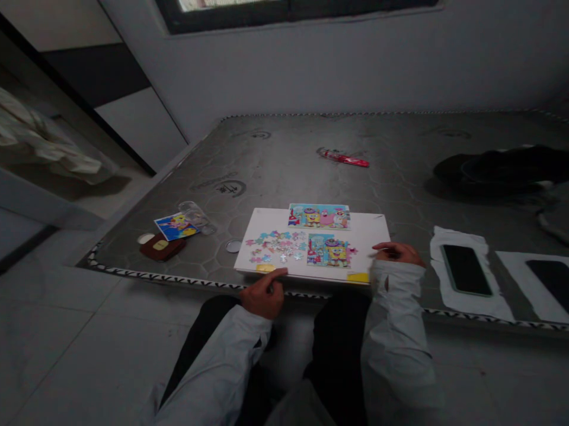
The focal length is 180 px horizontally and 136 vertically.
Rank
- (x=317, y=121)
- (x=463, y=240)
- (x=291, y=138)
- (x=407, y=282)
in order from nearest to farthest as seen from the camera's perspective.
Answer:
1. (x=407, y=282)
2. (x=463, y=240)
3. (x=291, y=138)
4. (x=317, y=121)

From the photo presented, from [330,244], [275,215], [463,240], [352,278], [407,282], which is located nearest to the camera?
[407,282]

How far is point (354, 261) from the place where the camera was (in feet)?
1.309

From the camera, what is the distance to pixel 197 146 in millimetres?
1057

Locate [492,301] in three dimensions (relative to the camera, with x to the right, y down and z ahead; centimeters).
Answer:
(49.4, 27.9, 44.7)

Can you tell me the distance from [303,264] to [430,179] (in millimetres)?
714

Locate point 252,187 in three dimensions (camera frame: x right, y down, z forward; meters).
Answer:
(-0.137, -0.143, 0.770)

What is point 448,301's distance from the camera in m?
0.448

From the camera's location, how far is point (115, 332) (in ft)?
2.621

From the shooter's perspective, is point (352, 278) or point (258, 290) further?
point (352, 278)

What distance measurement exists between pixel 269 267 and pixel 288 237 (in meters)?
0.101

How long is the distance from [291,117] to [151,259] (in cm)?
134.0

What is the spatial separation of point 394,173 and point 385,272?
0.666m

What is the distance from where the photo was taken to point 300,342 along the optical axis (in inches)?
25.21

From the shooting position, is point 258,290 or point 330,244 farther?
point 330,244

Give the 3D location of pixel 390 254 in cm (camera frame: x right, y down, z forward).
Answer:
(20.7, 10.8, 36.4)

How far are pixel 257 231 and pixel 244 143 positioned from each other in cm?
83.5

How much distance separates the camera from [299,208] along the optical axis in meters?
0.503

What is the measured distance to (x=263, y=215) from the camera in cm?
49.2

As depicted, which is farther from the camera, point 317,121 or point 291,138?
point 317,121

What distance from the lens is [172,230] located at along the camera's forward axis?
610 mm

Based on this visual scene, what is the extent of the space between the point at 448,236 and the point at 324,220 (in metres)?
0.403

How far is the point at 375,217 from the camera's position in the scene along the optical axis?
46.7 centimetres
